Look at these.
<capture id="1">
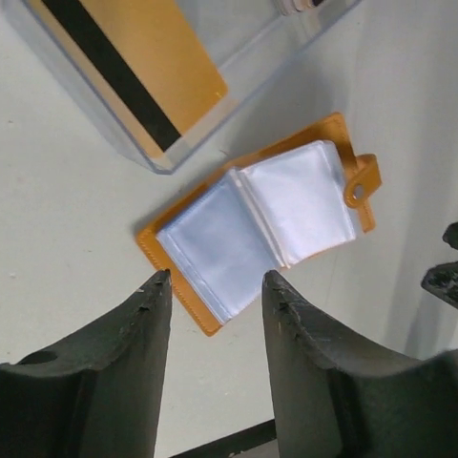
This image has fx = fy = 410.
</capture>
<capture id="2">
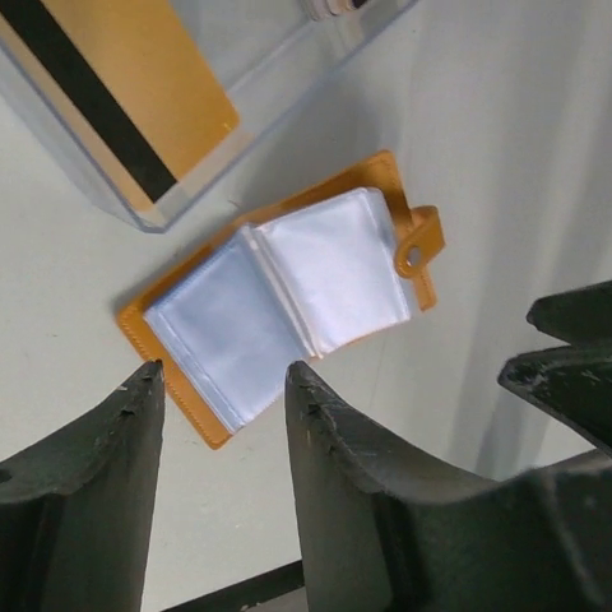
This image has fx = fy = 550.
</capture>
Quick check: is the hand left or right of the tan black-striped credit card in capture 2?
right
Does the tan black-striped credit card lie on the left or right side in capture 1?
left
